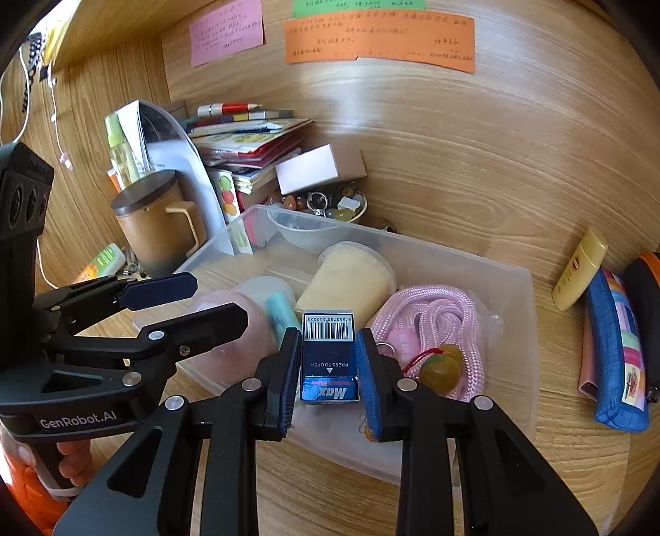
Q: Find the distance between the spot at (x=281, y=406) and the camera. Answer in metres. Roughly is fine. Tell me briefly.
A: Roughly 0.07 m from the viewpoint.
Q: Which lies at the greater depth: the spot at (x=241, y=280) or the spot at (x=350, y=340)? Answer in a sentence.
A: I'd go with the spot at (x=241, y=280).
Q: For this photo, is the spot at (x=208, y=323) or the spot at (x=424, y=142) closer to the camera? Tell me briefly.
A: Closer: the spot at (x=208, y=323)
Q: How far from the camera would you say the spot at (x=130, y=156) is? Answer in metres. Roughly is fine. Tell me briefly.
A: 0.23 m.
Q: Estimate how far from the lens the spot at (x=397, y=327) is. Answer in metres. Roughly is fine. Tell me briefly.
A: Depth: 0.15 m.
